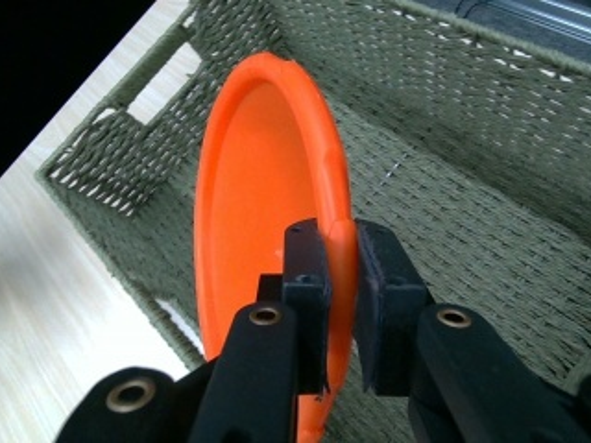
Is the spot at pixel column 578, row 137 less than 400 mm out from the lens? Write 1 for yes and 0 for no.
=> 1
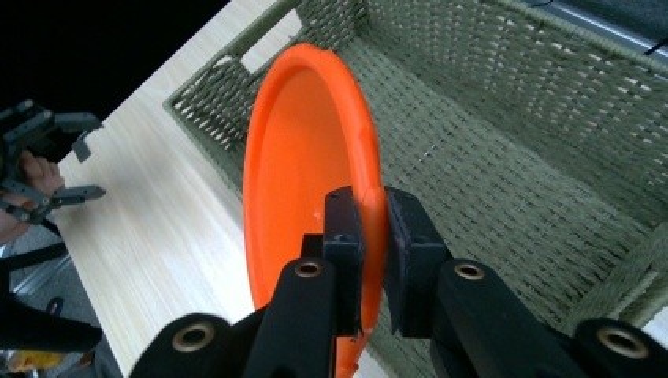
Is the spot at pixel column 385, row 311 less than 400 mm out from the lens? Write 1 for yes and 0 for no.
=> 1
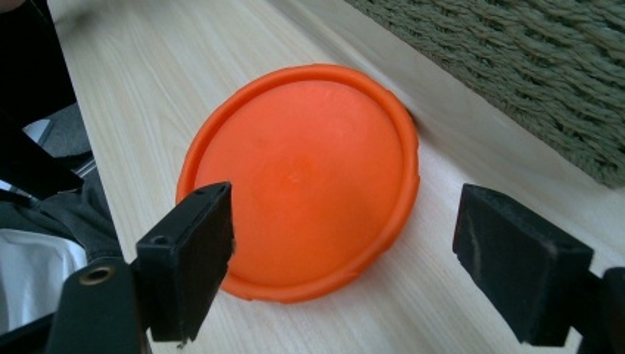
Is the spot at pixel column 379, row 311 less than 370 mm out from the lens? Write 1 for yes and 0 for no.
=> 1
